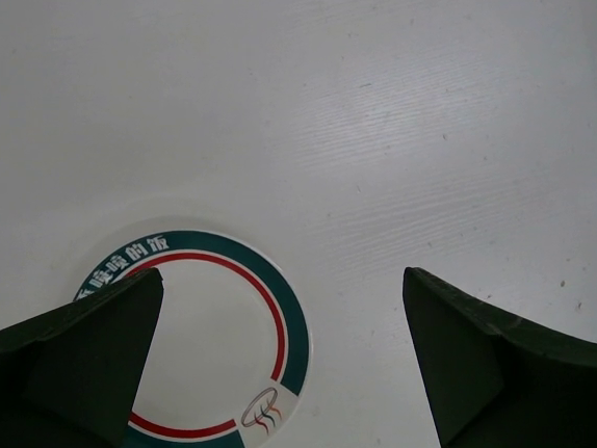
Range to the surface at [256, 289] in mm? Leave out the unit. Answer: 337
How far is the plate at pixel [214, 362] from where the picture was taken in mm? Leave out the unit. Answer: 337
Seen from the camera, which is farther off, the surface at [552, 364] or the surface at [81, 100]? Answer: surface at [81, 100]
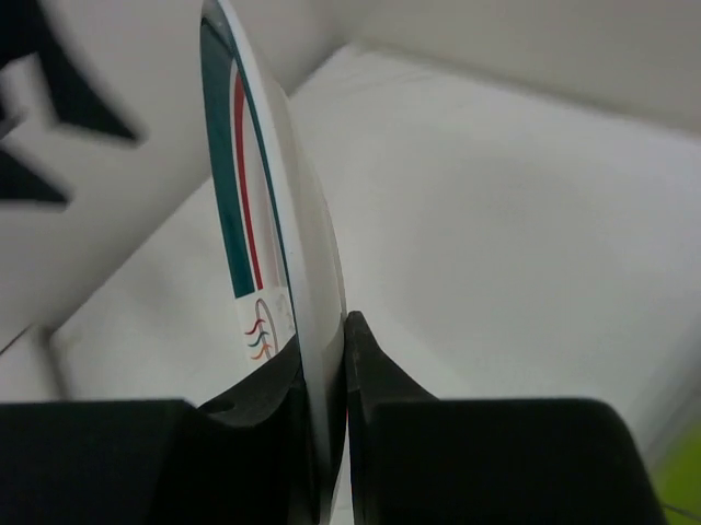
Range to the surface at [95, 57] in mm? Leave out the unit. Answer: 568
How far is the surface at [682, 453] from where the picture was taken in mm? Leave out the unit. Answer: 304
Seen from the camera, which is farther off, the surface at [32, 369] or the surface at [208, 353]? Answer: surface at [32, 369]
